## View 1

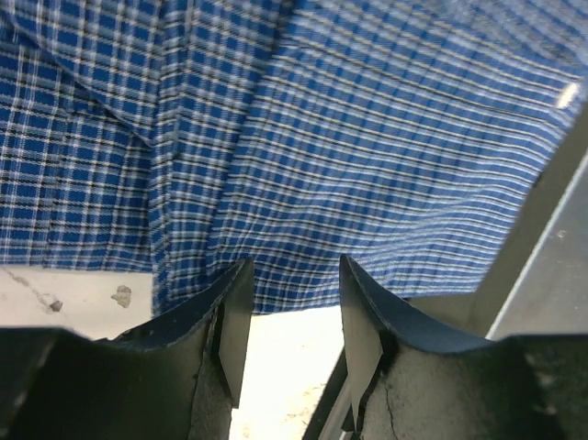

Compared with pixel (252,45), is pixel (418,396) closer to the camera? yes
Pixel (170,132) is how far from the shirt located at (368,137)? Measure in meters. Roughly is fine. 0.08 meters
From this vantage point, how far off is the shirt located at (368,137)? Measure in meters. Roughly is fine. 0.15 meters
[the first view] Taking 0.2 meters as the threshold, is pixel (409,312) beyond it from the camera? no
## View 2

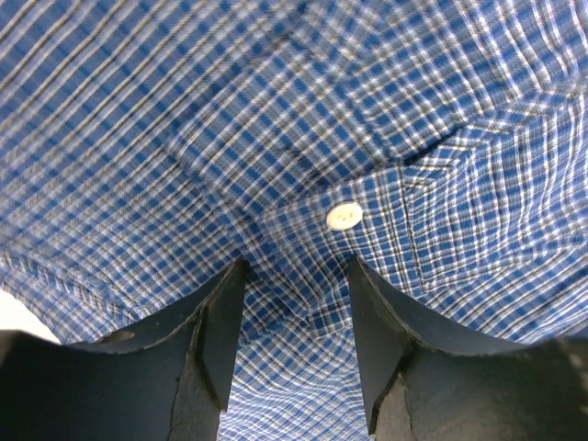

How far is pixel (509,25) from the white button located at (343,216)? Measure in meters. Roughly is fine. 0.08 meters
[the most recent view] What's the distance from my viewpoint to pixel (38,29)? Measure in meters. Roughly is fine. 0.11 meters
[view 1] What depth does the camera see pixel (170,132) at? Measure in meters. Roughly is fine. 0.12 meters
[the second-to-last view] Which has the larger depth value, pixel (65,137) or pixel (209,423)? pixel (65,137)
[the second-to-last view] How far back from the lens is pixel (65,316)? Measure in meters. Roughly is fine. 0.15 meters
